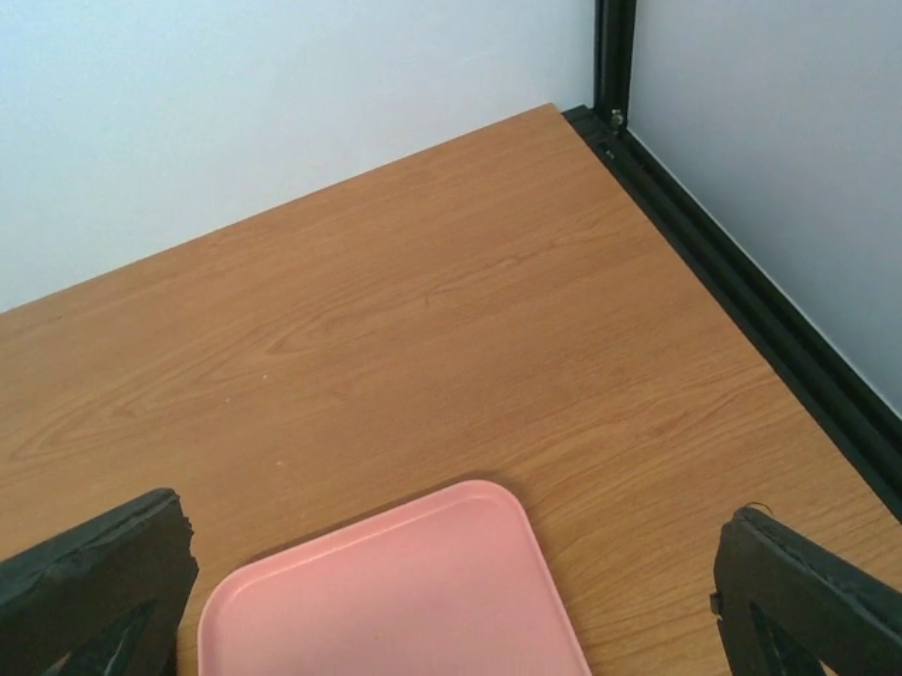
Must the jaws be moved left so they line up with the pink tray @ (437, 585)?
yes
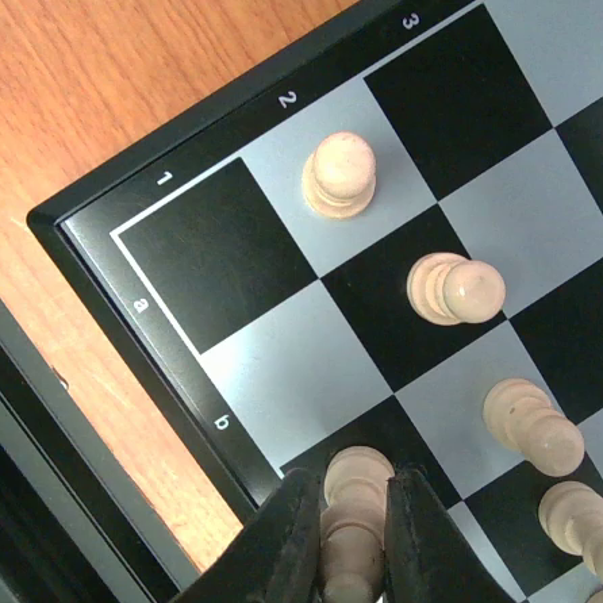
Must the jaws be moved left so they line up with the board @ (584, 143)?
no
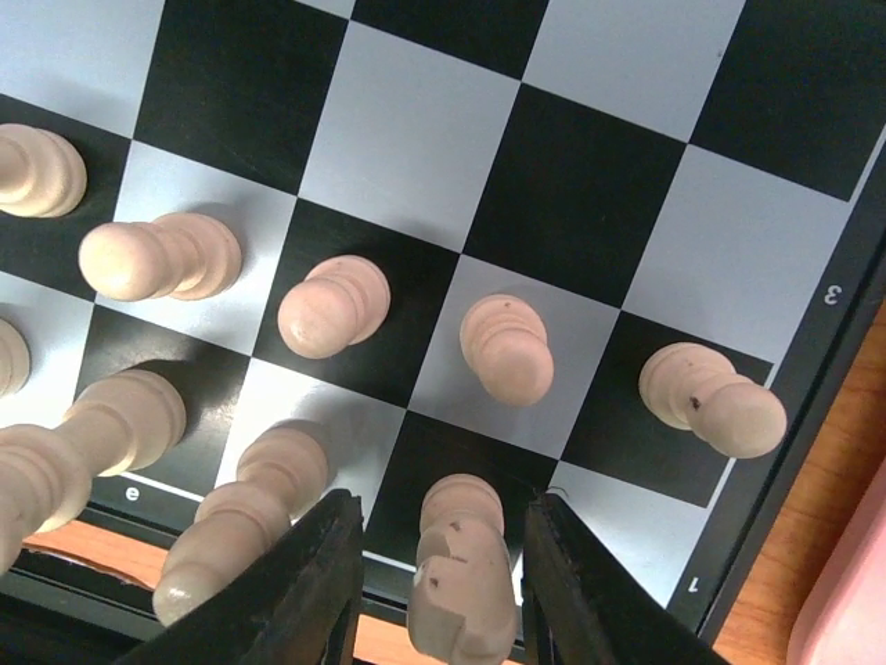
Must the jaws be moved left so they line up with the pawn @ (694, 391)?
no
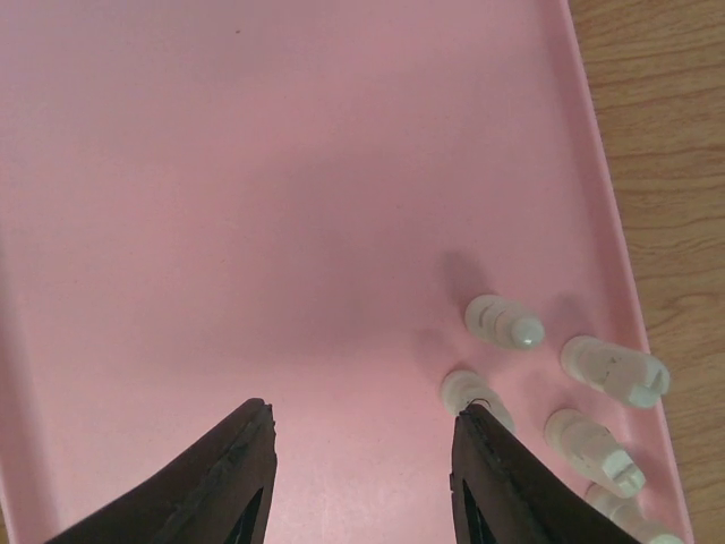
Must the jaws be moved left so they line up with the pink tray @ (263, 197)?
yes
